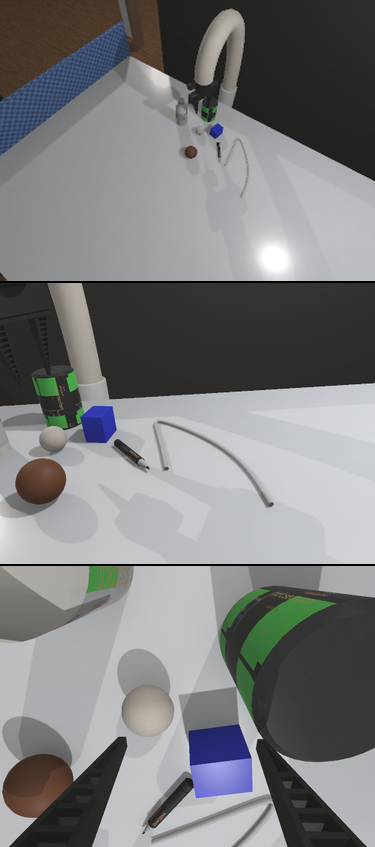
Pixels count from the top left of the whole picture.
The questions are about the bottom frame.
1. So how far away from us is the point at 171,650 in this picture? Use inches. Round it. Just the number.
8
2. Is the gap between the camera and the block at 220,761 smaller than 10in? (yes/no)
Yes
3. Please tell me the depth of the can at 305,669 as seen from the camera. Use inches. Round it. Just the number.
4
